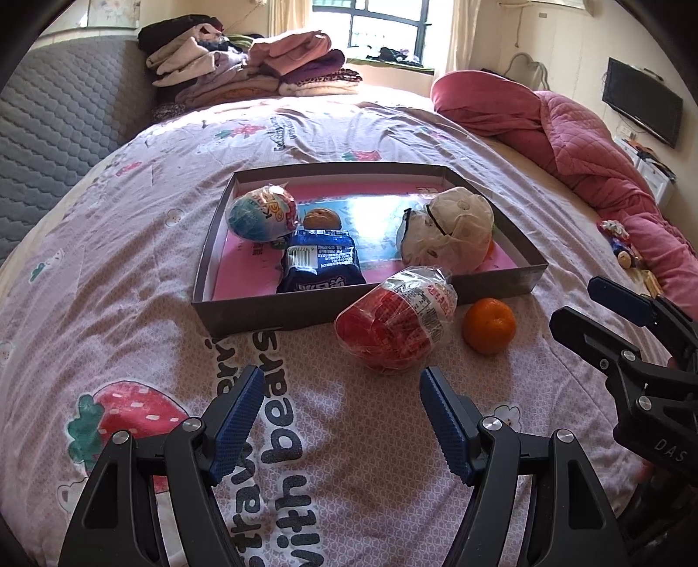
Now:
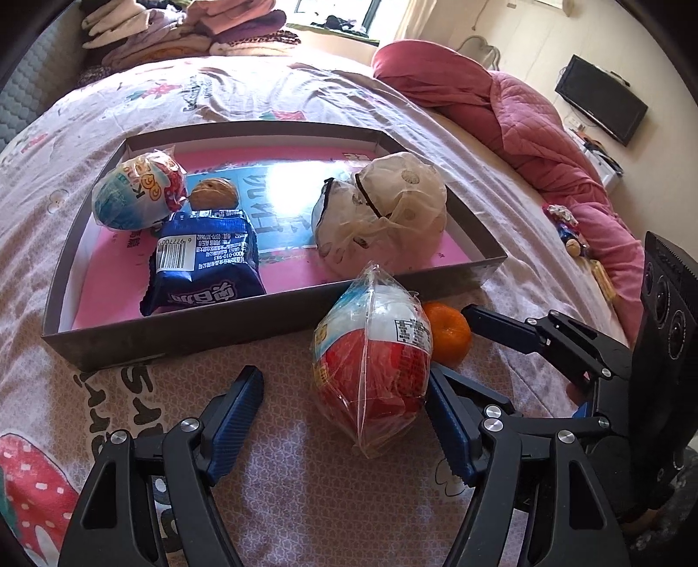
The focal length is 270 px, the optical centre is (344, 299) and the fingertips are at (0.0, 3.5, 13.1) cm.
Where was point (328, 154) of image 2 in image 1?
[404, 188]
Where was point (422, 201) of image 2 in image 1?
[473, 222]
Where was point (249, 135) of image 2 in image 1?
[339, 173]
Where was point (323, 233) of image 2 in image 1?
[405, 247]
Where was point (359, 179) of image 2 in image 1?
[429, 209]
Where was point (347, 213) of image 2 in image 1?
[421, 233]
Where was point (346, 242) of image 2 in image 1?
[422, 253]
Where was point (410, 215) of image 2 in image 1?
[466, 232]
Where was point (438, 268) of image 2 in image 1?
[488, 271]
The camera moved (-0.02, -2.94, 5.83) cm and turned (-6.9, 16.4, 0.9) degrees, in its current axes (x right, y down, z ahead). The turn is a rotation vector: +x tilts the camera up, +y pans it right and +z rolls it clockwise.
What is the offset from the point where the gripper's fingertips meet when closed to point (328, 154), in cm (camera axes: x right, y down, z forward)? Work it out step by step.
Same point in image 1: (404, 188)
Lens distortion: too large to triangulate
Depth by eye ≈ 26.9 cm
Right of the camera ≈ -1.8 cm
Down from the camera ≈ -16.2 cm
Offset = (right, down, depth) - fingertips = (-1.8, -16.2, 26.9) - (0.0, 3.5, 13.1) = (-1.8, -19.7, 13.8) cm
Would the fingertips close on that exact spot? no
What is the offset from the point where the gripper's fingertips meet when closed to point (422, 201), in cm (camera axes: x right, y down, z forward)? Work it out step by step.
Same point in image 1: (473, 222)
Lens distortion: too large to triangulate
Depth by eye ≈ 13.5 cm
Right of the camera ≈ 4.2 cm
Down from the camera ≈ -5.3 cm
Offset = (right, down, depth) - fingertips = (4.2, -5.3, 13.5) - (0.0, 3.5, 13.1) = (4.2, -8.8, 0.4) cm
Would the fingertips close on that exact spot? no
